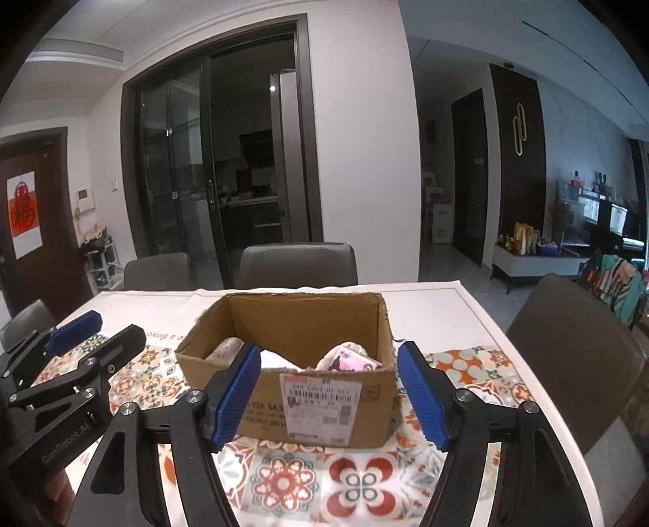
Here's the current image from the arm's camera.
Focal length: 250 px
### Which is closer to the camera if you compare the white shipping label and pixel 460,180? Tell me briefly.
The nearer one is the white shipping label.

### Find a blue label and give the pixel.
The camera can't see the blue label from here.

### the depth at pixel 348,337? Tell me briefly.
Estimated at 0.35m.

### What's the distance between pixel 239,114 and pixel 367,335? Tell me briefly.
3.80m or so.

